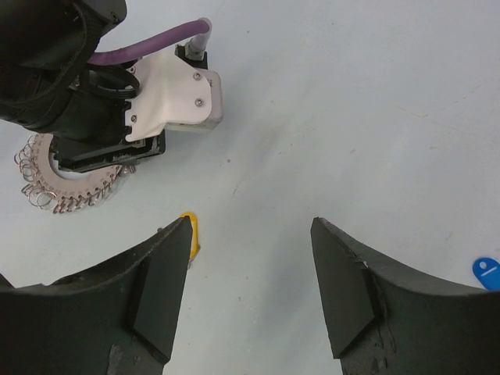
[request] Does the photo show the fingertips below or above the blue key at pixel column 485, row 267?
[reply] Above.
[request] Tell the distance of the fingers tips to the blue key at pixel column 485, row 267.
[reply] About 0.240m.
